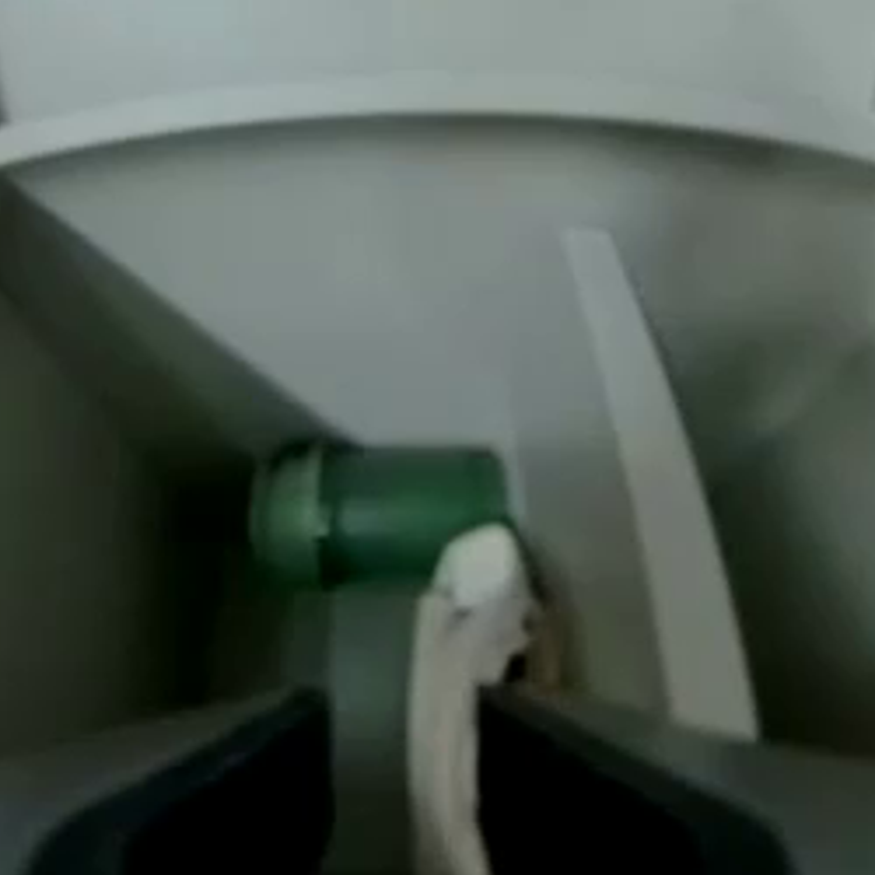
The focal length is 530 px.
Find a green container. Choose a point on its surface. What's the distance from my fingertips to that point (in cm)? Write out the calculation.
Where the fingertips would meet: pixel (434, 673), depth ≈ 11.0 cm
Green container: pixel (372, 509), depth ≈ 29.2 cm
Ahead = object depth − fingertip depth = 29.2 − 11.0 = 18.2 cm
Right of the fingertips ≈ -2.2 cm
Down from the fingertips ≈ -0.9 cm
Distance = √(ahead² + right² + down²) = √(18.2² + (-2.2)² + (-0.9)²) = 18.4 cm
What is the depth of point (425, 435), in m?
0.32
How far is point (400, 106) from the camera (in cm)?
13.1
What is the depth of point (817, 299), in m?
0.22
